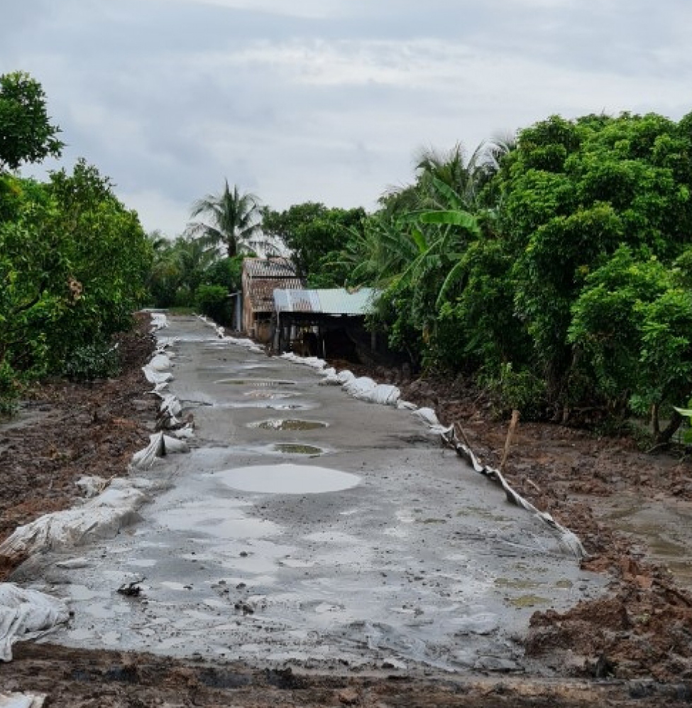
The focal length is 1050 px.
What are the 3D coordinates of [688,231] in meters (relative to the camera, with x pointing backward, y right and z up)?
(-19.76, 6.45, 2.31)

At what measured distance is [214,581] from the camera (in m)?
9.28

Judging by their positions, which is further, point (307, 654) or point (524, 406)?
point (524, 406)

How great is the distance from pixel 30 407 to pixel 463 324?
10790mm

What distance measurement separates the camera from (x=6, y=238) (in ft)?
60.8

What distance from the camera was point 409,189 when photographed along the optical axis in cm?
3492

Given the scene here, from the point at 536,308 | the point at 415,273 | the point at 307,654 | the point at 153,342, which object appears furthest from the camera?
the point at 153,342

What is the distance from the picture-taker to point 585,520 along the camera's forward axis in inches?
509

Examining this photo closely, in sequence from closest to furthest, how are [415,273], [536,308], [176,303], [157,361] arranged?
[536,308], [415,273], [157,361], [176,303]

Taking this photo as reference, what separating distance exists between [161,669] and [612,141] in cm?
1627

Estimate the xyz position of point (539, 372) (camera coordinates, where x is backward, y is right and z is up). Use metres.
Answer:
(-23.60, 4.36, -0.41)

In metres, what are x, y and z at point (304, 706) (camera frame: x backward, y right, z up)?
(-6.14, -0.24, -2.06)

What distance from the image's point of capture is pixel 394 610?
337 inches

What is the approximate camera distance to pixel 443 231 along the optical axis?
28.1m

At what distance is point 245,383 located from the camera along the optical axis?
2843 cm

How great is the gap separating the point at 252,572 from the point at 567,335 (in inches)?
455

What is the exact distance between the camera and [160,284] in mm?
76377

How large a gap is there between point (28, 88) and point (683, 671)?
1914cm

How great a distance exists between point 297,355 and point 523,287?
63.5 feet

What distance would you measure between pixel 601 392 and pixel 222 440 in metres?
8.00

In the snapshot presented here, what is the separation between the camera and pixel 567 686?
6.81 m

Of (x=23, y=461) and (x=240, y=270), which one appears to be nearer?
(x=23, y=461)

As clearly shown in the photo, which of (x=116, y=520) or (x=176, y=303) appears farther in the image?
(x=176, y=303)
